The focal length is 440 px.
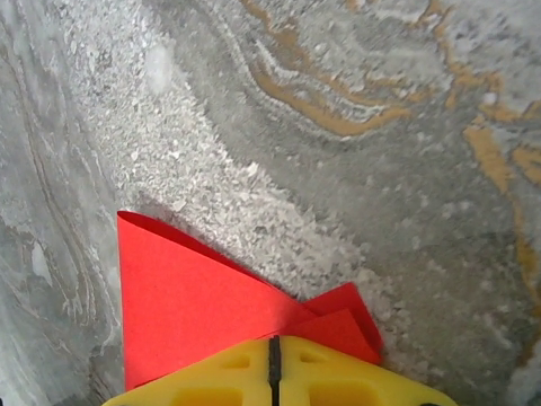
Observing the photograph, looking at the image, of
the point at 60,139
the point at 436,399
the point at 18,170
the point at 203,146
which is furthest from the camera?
the point at 18,170

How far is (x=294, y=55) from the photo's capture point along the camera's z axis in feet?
0.265

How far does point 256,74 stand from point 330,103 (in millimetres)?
19

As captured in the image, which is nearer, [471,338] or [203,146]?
[471,338]

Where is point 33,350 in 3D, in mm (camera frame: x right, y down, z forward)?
(-121, 75, 225)

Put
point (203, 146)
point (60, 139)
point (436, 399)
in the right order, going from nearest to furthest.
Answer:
1. point (436, 399)
2. point (203, 146)
3. point (60, 139)

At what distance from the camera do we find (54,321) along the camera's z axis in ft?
0.640

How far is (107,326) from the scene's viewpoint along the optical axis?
0.518ft

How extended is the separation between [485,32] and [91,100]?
116 millimetres

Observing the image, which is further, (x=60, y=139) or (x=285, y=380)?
(x=60, y=139)

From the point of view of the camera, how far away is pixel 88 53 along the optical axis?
13.3 cm

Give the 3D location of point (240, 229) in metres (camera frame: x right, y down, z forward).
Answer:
(-0.007, 0.006, 0.100)

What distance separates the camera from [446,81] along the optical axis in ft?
0.207

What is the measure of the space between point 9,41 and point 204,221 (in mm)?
133

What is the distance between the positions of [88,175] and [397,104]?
0.113 metres

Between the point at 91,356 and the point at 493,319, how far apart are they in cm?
15.5

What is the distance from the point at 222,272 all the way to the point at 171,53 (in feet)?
0.176

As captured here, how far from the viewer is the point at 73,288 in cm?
17.3

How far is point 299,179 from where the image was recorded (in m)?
0.085

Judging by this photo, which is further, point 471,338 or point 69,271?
point 69,271

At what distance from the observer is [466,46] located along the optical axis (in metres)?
0.060

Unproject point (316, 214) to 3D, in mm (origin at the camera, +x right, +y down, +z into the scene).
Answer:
(9, 2, 84)

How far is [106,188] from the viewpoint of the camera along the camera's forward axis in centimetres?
14.0
